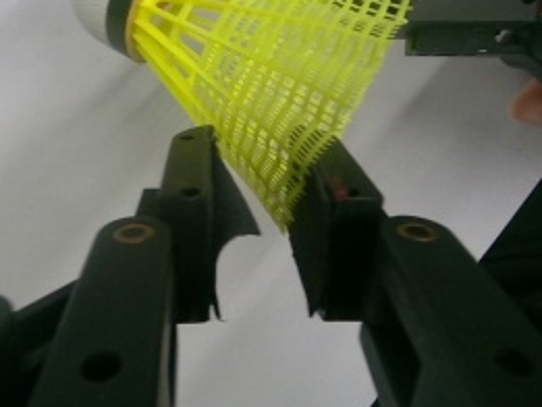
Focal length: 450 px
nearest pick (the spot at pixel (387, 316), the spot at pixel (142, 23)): spot at pixel (387, 316)
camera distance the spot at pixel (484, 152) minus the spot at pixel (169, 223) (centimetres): 14
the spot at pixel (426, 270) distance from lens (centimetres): 7
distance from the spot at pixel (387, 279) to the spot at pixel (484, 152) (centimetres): 17
